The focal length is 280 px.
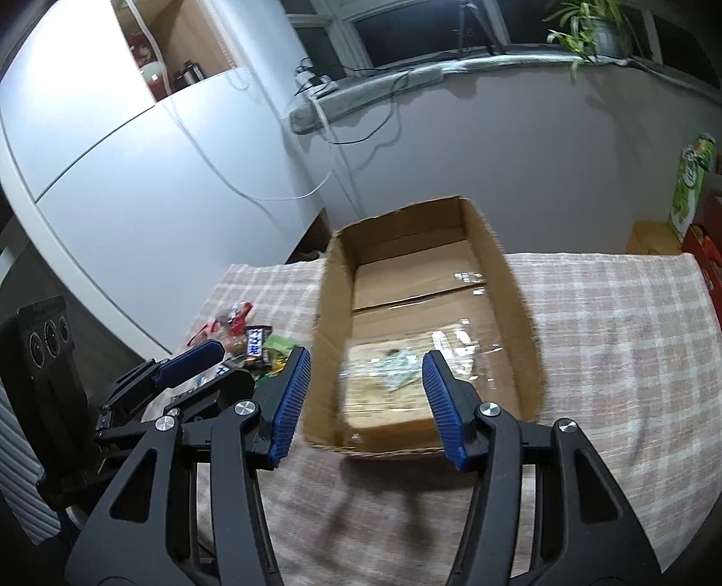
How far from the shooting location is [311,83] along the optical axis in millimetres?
688

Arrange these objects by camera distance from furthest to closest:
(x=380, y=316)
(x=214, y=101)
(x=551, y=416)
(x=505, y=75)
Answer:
(x=214, y=101) → (x=505, y=75) → (x=380, y=316) → (x=551, y=416)

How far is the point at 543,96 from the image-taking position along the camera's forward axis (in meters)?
0.40

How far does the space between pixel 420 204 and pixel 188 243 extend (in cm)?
44.6

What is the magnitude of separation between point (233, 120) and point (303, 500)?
2.406ft

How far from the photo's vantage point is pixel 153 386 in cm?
14.5

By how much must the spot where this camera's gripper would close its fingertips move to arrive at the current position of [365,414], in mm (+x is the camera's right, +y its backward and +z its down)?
(1, -68, 63)

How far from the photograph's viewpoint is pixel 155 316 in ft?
1.34

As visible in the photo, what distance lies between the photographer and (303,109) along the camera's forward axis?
2.038 feet

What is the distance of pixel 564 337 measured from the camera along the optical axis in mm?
206

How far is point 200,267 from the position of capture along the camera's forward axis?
502mm

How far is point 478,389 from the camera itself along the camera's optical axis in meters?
0.21

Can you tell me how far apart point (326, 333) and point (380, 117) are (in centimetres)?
57.0

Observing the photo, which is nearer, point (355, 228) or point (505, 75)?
point (355, 228)

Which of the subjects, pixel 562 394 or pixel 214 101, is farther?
pixel 214 101

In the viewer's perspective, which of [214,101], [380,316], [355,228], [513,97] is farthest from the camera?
[214,101]

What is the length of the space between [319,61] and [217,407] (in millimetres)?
1294

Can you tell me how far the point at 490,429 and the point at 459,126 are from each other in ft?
2.15

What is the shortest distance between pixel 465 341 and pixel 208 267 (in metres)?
0.52

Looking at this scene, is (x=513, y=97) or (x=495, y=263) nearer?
(x=495, y=263)

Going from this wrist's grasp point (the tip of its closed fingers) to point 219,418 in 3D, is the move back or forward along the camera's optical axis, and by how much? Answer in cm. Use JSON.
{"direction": "back", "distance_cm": 6.2}

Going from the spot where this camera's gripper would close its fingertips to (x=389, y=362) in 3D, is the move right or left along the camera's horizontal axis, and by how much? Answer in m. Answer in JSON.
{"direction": "right", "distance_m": 0.021}

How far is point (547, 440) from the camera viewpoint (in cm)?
6.1

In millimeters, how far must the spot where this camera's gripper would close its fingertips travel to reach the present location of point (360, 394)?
96

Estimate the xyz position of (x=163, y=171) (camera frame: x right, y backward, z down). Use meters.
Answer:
(-0.387, -0.405, -0.219)

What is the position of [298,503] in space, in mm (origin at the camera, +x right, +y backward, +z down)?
(-58, -188, 197)

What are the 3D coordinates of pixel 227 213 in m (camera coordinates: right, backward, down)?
(-0.304, -0.559, -0.161)
